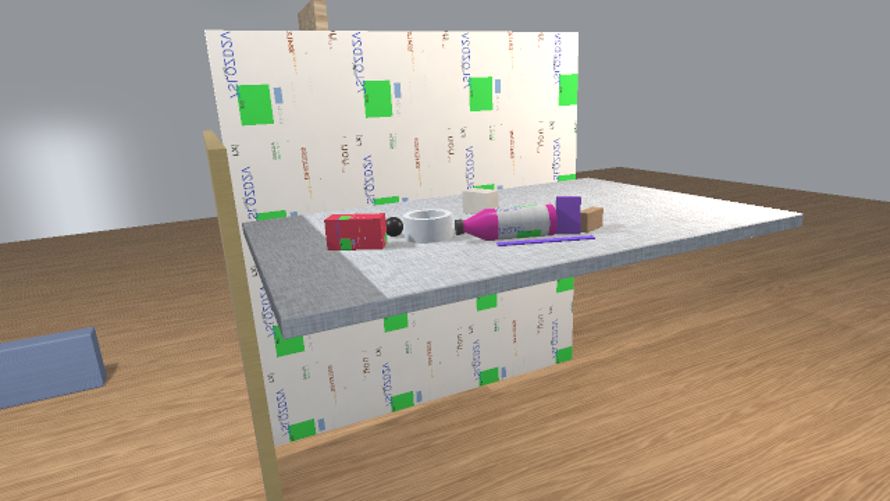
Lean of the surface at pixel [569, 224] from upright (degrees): 0
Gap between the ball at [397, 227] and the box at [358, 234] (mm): 32
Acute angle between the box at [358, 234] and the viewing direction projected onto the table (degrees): 83
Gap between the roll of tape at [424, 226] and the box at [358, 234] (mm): 39
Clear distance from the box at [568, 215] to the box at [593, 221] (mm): 10
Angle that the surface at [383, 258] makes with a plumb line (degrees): 90
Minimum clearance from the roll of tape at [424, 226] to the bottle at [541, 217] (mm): 21
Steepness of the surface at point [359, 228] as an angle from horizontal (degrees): 90
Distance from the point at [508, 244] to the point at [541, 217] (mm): 86
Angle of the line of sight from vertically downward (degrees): 74
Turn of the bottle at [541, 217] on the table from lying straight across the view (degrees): 8
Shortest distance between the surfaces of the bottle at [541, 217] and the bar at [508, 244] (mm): 11
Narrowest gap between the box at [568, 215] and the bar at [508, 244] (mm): 22
